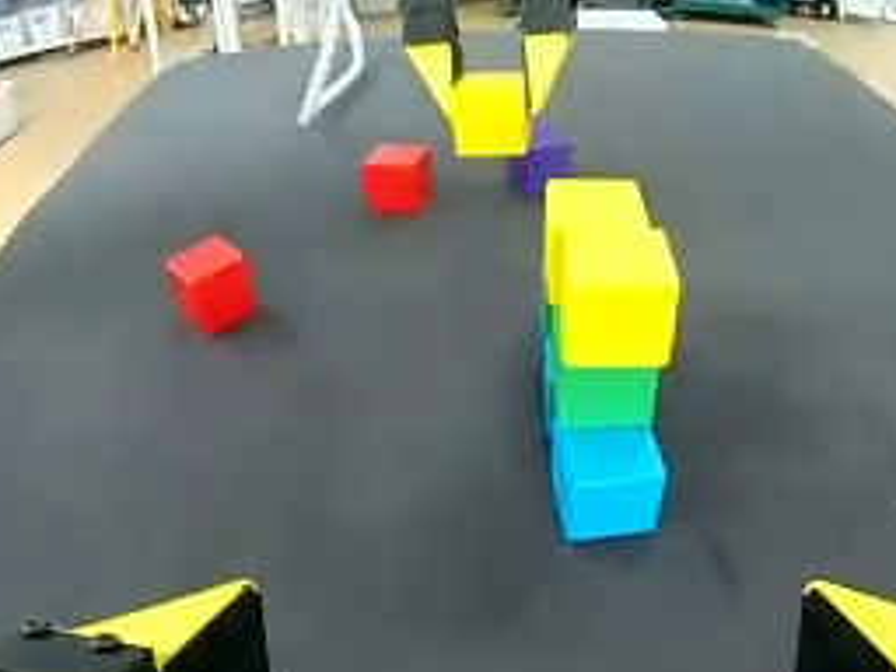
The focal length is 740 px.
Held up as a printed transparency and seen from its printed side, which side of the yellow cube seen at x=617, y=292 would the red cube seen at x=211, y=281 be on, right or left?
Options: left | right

left

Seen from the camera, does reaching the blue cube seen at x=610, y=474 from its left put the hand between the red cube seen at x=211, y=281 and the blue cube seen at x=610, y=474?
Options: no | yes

yes

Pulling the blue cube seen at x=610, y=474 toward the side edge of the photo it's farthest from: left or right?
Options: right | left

left

